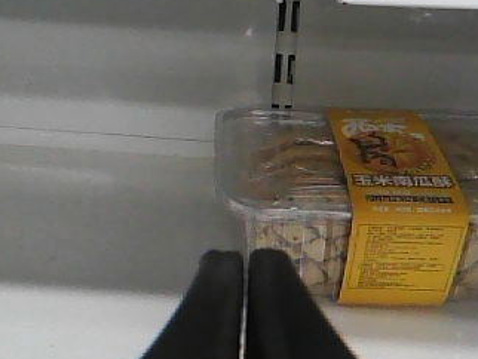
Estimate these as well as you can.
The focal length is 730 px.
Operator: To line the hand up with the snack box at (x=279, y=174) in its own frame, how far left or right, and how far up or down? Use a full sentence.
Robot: Move the gripper 27 millimetres to the right and 144 millimetres down.
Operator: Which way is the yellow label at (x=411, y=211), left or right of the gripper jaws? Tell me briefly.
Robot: For the yellow label at (x=411, y=211), it's right.
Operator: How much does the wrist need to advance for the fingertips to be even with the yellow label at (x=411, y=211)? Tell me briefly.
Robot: 300 millimetres in the pointing direction.
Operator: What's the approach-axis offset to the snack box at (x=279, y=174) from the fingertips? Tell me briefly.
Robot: Looks like 349 millimetres.
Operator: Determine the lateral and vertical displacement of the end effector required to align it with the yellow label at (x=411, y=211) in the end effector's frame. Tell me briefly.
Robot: Move 106 millimetres to the right and 146 millimetres down.
